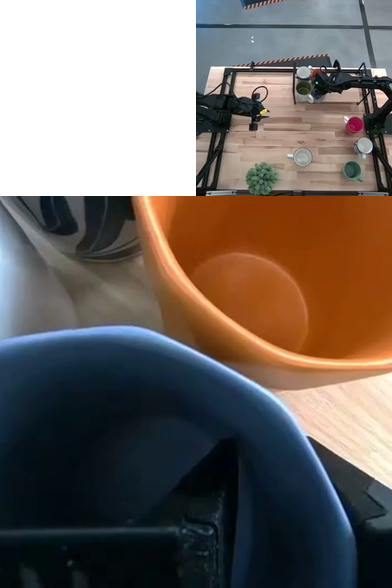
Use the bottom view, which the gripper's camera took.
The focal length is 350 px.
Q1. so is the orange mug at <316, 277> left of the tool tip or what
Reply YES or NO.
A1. NO

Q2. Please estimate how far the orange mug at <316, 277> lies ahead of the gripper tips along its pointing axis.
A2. 6.8 cm in the pointing direction.

